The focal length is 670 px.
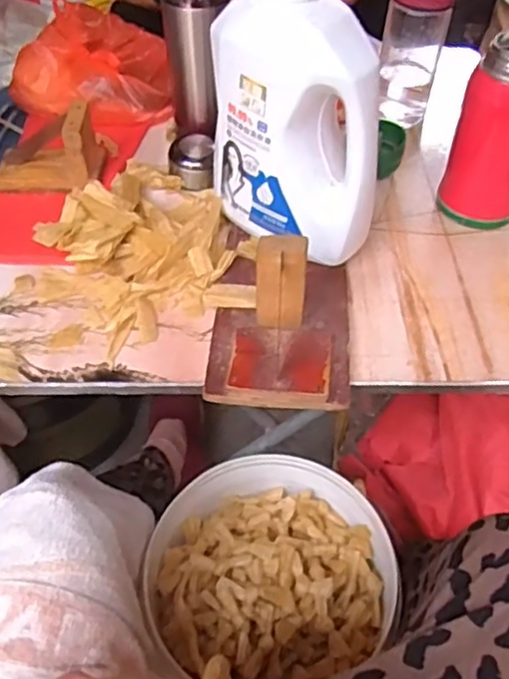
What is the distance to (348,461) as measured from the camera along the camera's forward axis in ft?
3.198

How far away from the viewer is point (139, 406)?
3.721 feet

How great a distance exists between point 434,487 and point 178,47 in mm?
644

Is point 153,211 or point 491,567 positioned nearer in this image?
point 491,567

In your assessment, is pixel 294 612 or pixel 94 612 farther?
pixel 294 612

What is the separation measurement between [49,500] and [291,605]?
0.295m

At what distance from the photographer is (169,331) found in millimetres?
602

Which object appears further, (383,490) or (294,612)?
(383,490)

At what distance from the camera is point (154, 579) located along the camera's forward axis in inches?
29.00

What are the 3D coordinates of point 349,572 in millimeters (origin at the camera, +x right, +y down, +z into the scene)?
(107, 259, 759)

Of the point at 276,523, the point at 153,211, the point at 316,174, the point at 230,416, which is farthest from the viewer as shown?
the point at 230,416

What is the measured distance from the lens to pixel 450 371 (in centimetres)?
57.0

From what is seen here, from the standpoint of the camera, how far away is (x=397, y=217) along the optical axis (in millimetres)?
701

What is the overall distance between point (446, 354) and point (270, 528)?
32.5cm

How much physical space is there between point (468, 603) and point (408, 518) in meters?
0.451

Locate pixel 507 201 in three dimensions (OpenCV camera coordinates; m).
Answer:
(0.259, -0.141, 0.668)

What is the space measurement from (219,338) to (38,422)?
0.413m

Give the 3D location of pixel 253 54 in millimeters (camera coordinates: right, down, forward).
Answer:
(-1, -226, 513)

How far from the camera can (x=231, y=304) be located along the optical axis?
608 mm

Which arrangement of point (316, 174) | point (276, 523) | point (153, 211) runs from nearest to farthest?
point (316, 174)
point (153, 211)
point (276, 523)

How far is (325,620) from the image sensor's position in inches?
28.08

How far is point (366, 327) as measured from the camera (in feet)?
1.977

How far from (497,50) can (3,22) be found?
1478 millimetres
